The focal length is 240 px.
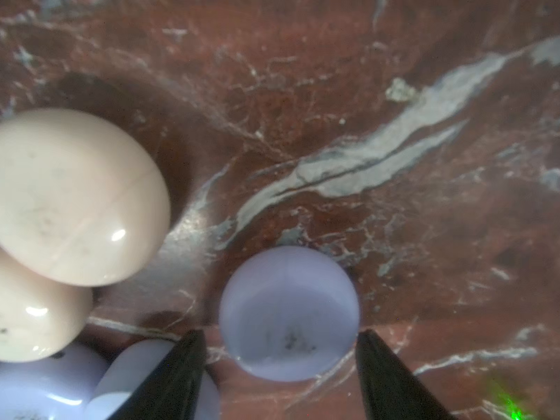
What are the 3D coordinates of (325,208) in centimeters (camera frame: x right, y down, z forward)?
(1.6, -0.1, 8.3)

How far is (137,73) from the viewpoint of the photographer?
0.217ft

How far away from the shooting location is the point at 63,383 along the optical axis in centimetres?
9.5

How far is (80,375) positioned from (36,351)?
2.4 cm

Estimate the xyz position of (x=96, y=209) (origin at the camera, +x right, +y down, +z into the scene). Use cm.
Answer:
(-4.7, 0.0, 6.1)

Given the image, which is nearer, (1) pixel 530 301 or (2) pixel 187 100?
(2) pixel 187 100

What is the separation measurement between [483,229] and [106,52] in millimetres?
132

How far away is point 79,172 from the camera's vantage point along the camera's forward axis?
0.057 meters

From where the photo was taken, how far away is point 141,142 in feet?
0.241

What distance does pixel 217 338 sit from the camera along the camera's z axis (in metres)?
0.109

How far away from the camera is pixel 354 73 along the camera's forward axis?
66 millimetres

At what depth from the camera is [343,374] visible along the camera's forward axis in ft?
0.393

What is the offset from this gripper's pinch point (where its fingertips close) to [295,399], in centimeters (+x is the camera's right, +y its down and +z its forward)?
(0.8, 4.5, 3.2)

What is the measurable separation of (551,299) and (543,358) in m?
0.037

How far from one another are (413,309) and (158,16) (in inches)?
5.19

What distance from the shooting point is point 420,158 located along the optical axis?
0.249ft

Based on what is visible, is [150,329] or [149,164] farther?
[150,329]

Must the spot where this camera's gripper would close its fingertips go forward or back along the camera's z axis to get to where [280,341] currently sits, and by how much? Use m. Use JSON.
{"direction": "back", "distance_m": 0.018}

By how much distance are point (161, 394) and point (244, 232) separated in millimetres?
49

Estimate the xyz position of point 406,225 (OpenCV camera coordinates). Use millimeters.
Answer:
(46, 5, 86)

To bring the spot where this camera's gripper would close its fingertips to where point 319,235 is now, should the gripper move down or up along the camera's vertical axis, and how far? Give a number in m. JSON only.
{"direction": "up", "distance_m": 0.041}

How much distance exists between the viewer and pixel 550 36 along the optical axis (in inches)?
2.46

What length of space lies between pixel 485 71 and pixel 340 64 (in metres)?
0.041

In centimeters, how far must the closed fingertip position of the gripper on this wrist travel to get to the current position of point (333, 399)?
6.3

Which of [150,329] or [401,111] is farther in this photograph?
[150,329]
